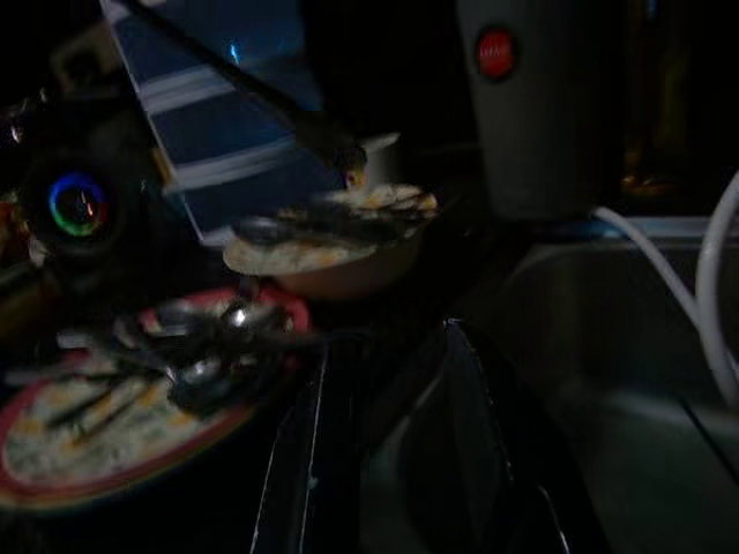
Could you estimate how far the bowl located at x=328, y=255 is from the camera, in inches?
14.1
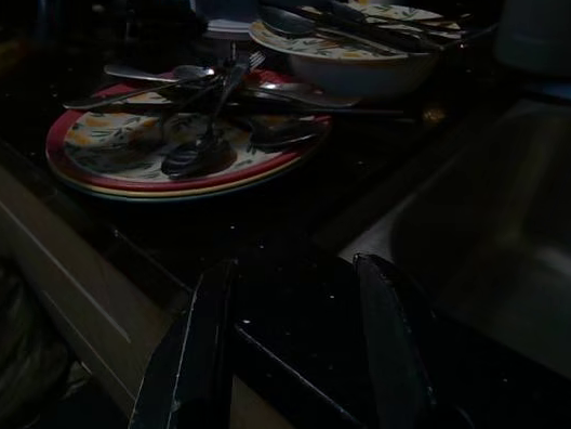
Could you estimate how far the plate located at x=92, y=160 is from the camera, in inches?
11.7
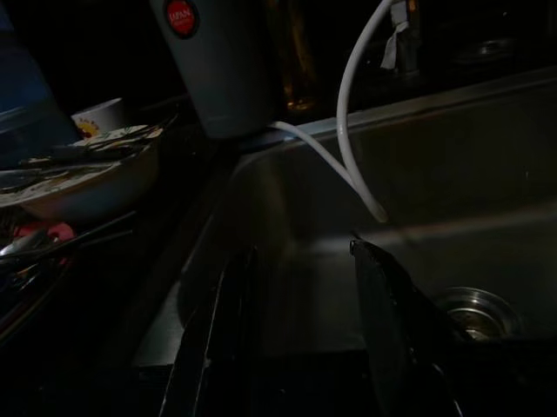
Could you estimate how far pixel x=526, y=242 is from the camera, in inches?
17.7
